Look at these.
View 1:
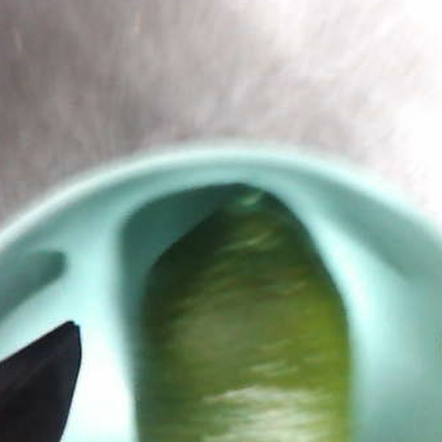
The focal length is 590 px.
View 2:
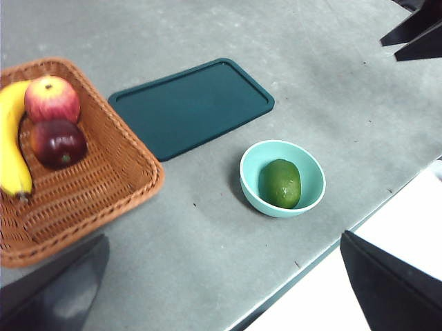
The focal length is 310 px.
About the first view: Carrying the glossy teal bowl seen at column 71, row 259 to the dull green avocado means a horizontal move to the right in the frame.
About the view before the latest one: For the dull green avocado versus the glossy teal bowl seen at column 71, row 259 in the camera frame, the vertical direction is down.
